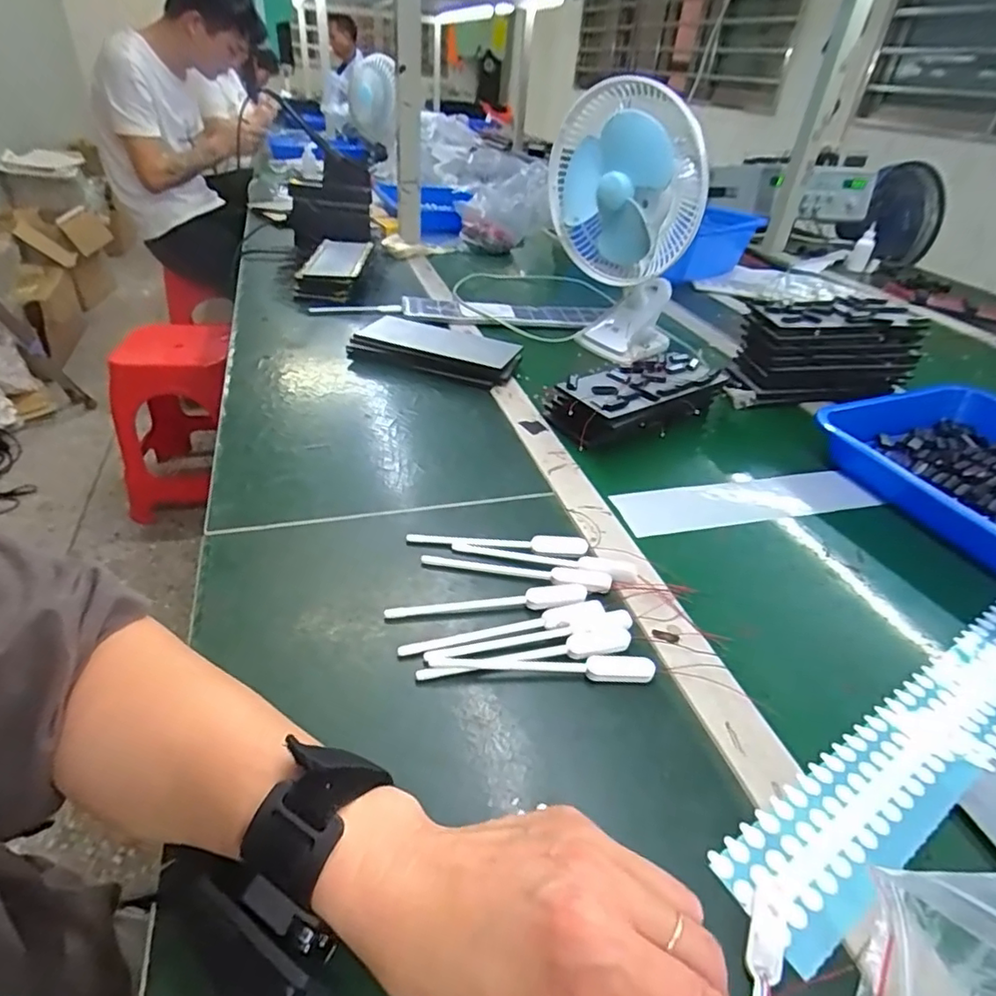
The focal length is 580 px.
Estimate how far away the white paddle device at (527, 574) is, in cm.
44.8
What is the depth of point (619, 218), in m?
0.692
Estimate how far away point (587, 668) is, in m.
0.371
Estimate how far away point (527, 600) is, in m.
0.411
